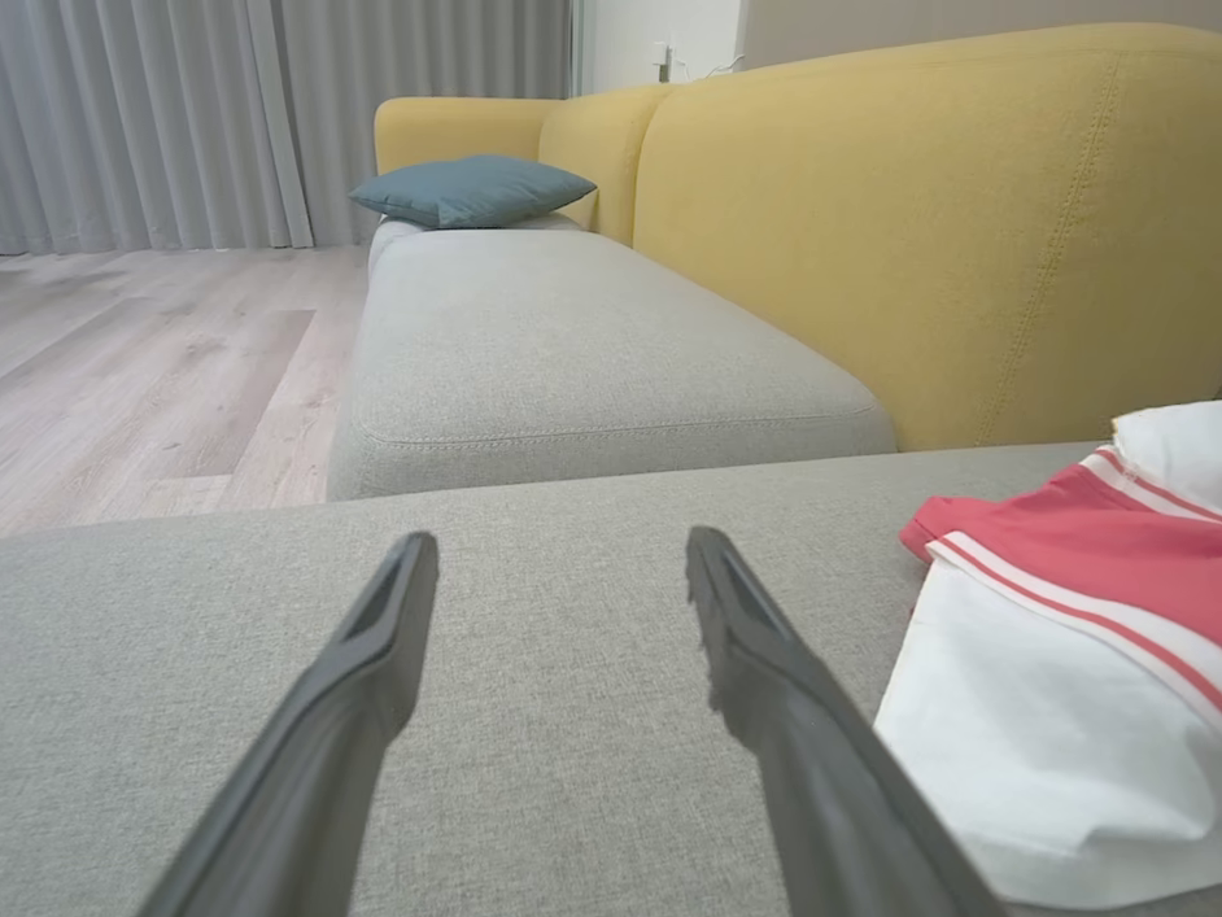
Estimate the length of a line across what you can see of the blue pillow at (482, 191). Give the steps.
Physical span ≈ 63.4 cm
Endpoints: (353, 191), (590, 191)
Apparent span = 590 - 353 = 237 px
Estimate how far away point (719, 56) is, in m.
1.667
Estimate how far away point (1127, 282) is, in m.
0.524
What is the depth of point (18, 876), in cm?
17.8
